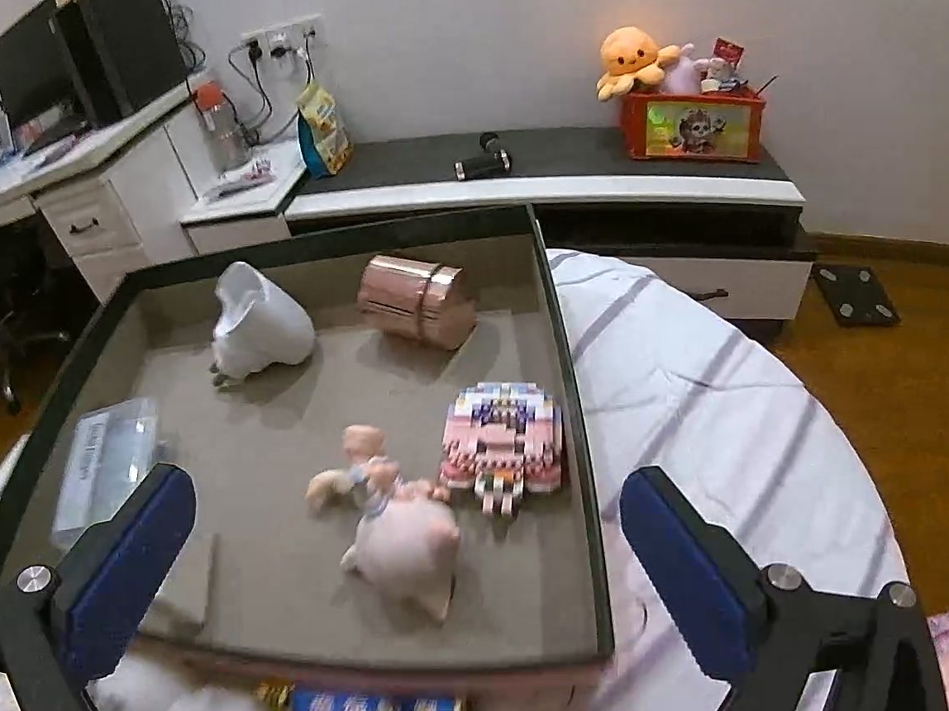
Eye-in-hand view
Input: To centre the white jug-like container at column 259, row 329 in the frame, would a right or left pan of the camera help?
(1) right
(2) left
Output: (2)
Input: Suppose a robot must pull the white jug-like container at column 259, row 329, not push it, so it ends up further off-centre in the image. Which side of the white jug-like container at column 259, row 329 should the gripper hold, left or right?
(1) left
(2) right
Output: (1)
